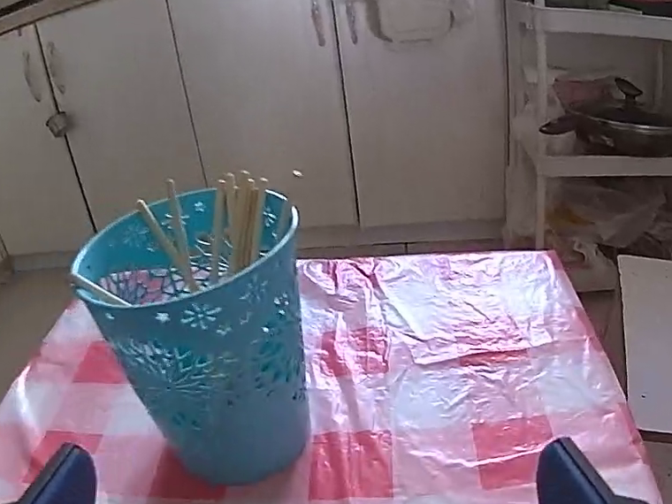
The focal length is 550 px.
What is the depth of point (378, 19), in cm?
95.2
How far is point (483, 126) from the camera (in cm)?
115.2
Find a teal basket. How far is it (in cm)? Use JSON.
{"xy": [211, 361], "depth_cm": 27.0}
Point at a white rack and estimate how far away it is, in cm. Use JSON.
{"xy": [530, 18], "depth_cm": 82.7}
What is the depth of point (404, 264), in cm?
53.0
